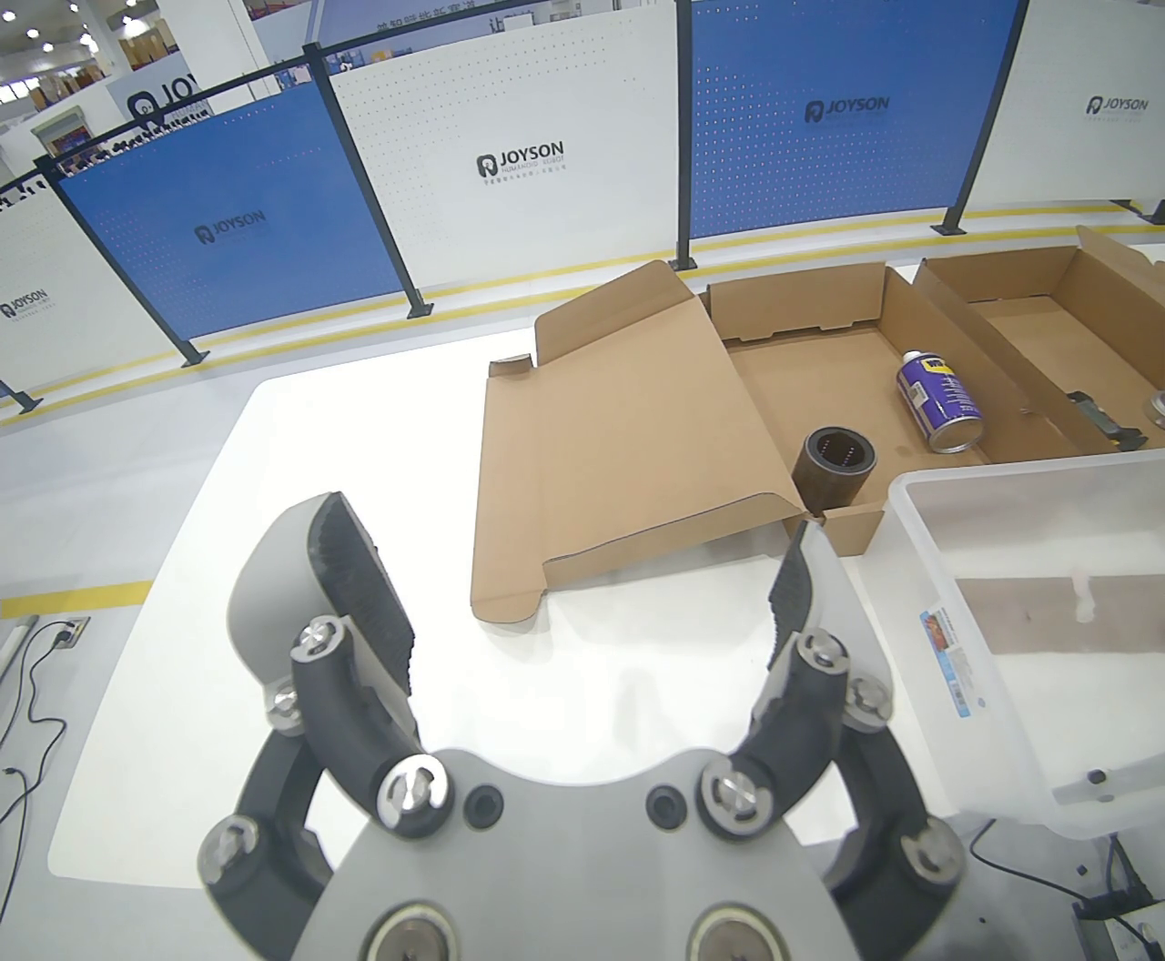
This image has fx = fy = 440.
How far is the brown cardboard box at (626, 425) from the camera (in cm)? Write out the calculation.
True size ≈ 26.7 cm
Opposite edges: (478, 482), (740, 382)
Size in pixels = sqrt((740 - 478)^2 + (482 - 382)^2) = 280 px
Distance from the camera = focal length * true size / size in pixels = 440 * 26.7 / 280 = 42.0 cm
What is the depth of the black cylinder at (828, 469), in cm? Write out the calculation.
True size ≈ 4.8 cm
Opposite edges: (801, 452), (859, 488)
Size in pixels = sqrt((859 - 801)^2 + (488 - 452)^2) = 68 px
Distance from the camera = focal length * true size / size in pixels = 440 * 4.8 / 68 = 31.1 cm
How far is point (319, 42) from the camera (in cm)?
160.9
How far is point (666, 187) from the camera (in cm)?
204.4
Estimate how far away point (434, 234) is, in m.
2.17
